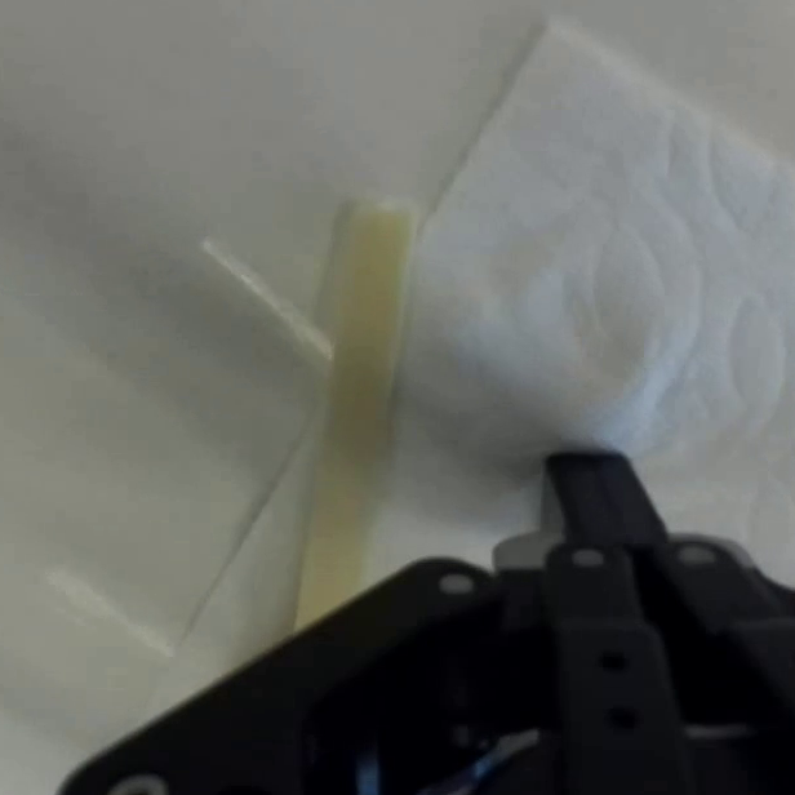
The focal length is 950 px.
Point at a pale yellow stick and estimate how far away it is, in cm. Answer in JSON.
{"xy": [367, 351], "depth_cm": 15.7}
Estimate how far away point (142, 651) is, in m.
0.198
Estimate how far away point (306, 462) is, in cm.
17.0
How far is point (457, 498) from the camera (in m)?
0.174
